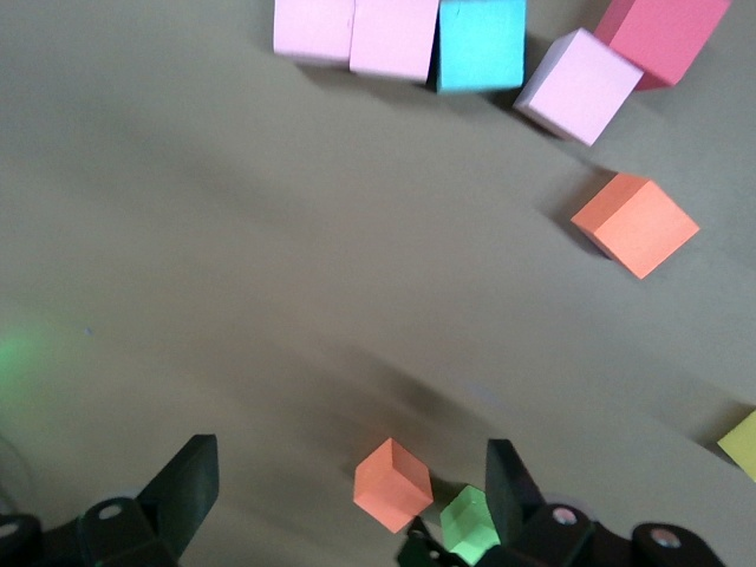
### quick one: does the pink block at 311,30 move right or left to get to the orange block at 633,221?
Right.

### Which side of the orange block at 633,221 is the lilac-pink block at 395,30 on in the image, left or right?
Left.

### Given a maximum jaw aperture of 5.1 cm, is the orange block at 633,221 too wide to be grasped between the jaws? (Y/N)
Y.

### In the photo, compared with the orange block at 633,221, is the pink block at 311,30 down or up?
Up.

